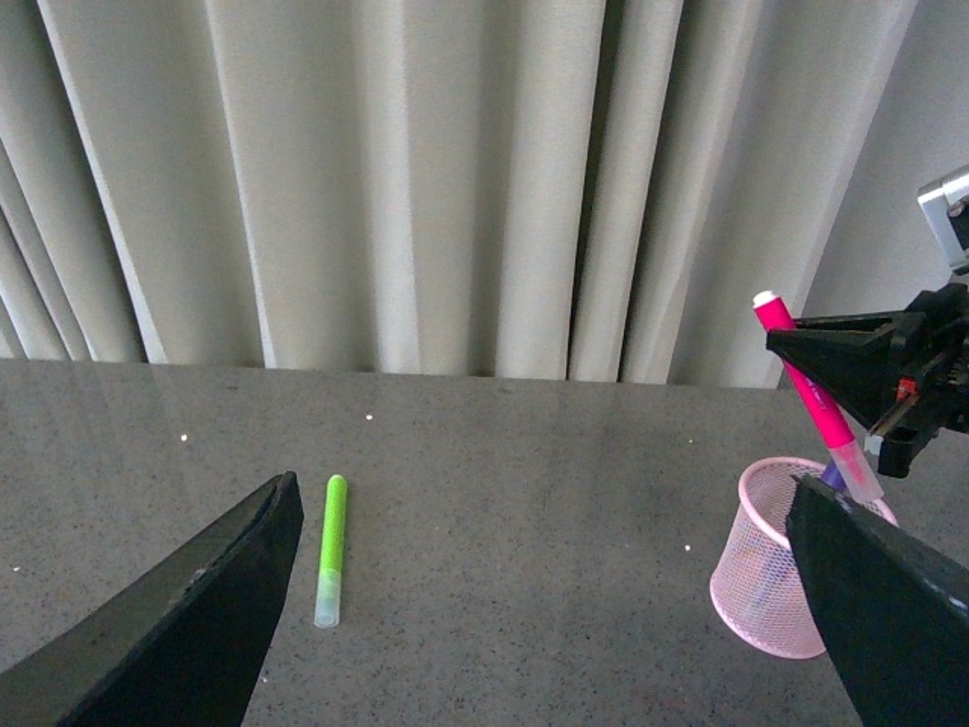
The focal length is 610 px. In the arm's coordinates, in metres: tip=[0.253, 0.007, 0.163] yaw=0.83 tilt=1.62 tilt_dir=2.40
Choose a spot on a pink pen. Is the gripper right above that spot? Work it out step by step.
Pink pen: at (768, 306)
Spot straight below the gripper: below the picture
Offset right in the picture ≈ 0.137 m
Offset up in the picture ≈ 0.207 m
Picture right, in the arm's axes = (cos(yaw), sin(yaw)) = (cos(0.83), sin(0.83)) = (0.675, 0.738)
Picture up, in the arm's axes = (-sin(yaw), cos(yaw)) = (-0.738, 0.675)
Move = offset right * picture right + offset up * picture up = 0.137 * (0.675, 0.738) + 0.207 * (-0.738, 0.675) = (-0.060, 0.241) m
Goal = tip + move = (0.253, 0.007) + (-0.060, 0.241) = (0.193, 0.248) m
Distance to move = sqrt((-0.060)^2 + 0.241^2) = 0.248 m
Lined up (within 0.02 m)? 0.248 >= 0.02, so no
